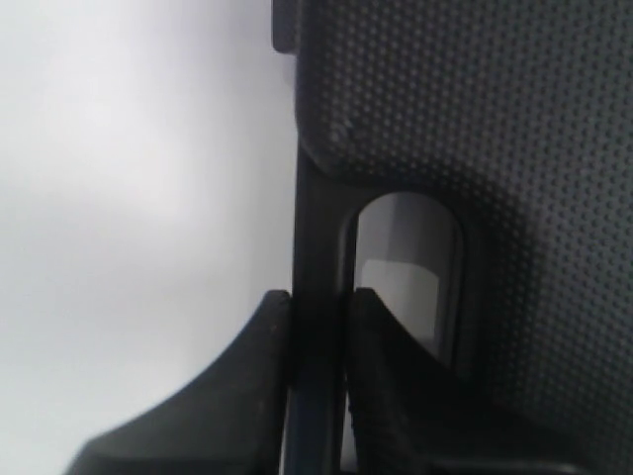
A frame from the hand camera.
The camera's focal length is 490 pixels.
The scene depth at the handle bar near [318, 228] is 11.3 centimetres.
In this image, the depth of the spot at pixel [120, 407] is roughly 18.1 centimetres.
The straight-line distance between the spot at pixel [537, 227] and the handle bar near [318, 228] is 4.6 centimetres.
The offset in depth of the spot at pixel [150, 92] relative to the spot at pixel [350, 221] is 4.2 centimetres.
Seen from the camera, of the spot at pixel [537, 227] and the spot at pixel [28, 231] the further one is the spot at pixel [28, 231].
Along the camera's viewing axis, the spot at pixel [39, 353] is 18.2 centimetres out.
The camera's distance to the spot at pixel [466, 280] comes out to 10.8 centimetres.
